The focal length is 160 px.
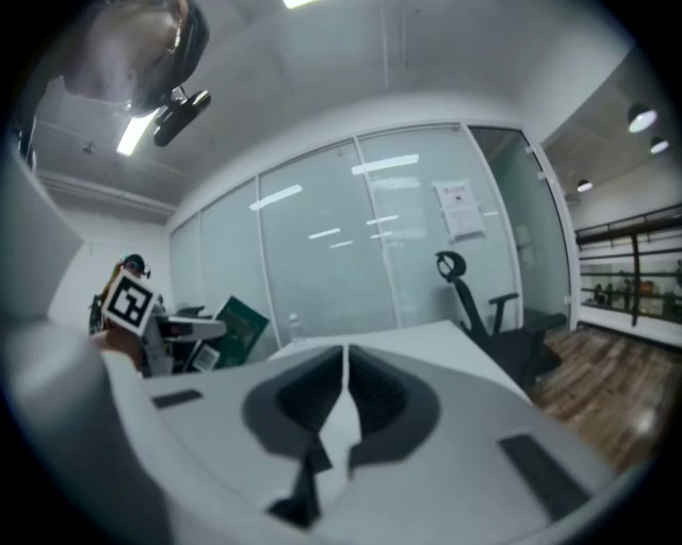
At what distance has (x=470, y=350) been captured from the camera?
469 millimetres

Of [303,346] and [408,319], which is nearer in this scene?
[303,346]

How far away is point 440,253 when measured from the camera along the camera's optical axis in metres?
0.850

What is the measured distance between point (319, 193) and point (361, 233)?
541mm

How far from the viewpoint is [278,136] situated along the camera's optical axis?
58.08 inches

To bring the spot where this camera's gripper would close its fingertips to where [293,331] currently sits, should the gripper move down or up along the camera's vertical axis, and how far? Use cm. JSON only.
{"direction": "down", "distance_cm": 25.2}

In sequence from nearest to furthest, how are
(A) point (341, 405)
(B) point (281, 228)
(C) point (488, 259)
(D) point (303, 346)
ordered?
(A) point (341, 405)
(D) point (303, 346)
(C) point (488, 259)
(B) point (281, 228)

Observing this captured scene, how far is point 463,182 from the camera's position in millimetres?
1059

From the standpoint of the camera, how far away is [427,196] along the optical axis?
113.3 cm

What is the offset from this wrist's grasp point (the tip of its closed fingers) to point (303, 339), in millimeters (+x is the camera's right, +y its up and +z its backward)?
(-203, -295, -642)

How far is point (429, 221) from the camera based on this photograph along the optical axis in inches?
44.50

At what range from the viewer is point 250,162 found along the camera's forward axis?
154.8 cm

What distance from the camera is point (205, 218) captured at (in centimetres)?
168.6

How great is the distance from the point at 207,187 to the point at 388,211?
247.2cm

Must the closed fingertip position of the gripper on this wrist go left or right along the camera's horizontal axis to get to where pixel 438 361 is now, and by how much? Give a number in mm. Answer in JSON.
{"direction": "right", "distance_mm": 340}

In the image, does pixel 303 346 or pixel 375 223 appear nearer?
pixel 303 346

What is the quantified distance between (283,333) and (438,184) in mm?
1870

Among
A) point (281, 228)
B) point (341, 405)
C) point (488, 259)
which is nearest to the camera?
point (341, 405)

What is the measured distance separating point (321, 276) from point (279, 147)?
152.6cm

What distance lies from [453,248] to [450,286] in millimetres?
294

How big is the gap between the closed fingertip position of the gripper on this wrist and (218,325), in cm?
21.2

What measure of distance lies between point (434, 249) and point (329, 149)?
1312 millimetres

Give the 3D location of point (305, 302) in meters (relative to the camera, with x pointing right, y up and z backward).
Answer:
(-0.343, -0.289, -1.336)

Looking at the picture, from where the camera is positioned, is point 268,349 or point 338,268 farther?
point 268,349

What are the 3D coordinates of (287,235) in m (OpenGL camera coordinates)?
(-0.527, 0.304, -1.390)

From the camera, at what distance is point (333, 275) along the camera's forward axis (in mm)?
1287

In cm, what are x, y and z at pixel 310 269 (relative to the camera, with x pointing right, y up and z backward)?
(-29.2, -0.5, -133.1)
